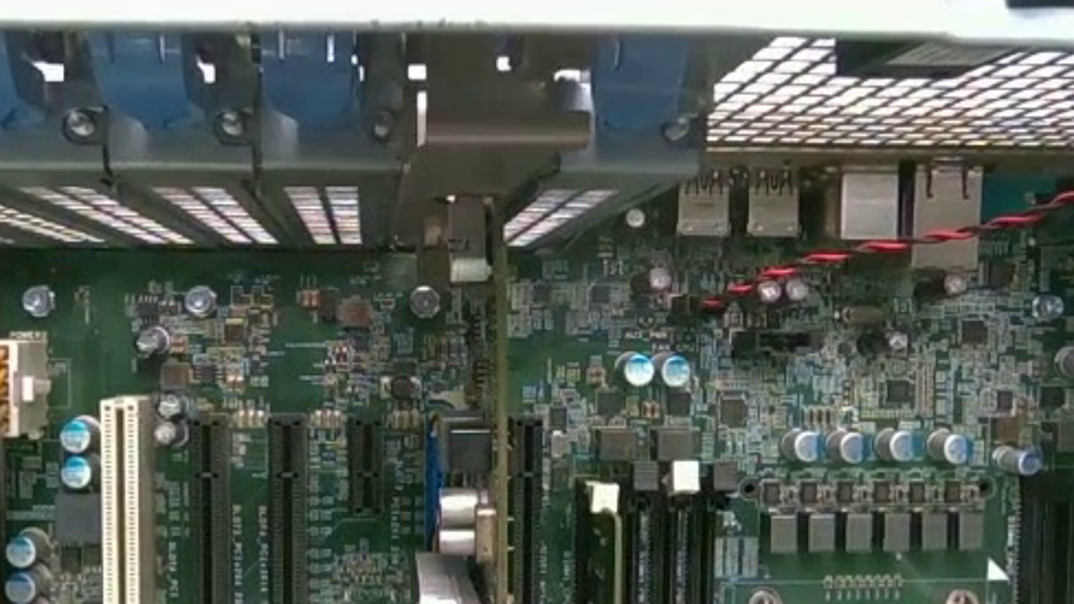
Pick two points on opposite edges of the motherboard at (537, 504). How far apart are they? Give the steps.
Physical span ≈ 27.5 cm
Edges: (7, 478), (1021, 528)
Apparent span = √((1021 − 7)² + (528 − 478)²) = 1015 px
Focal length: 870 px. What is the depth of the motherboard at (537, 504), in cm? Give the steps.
Distance from the camera = focal length × physical span / apparent span = 870 × 27.5 / 1015 = 23.6 cm
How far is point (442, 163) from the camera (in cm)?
12.1
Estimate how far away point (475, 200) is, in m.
0.14
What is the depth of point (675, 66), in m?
0.11
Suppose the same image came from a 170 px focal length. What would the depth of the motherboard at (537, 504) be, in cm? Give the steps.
Distance from the camera = focal length × physical span / apparent span = 170 × 27.5 / 1015 = 4.6 cm
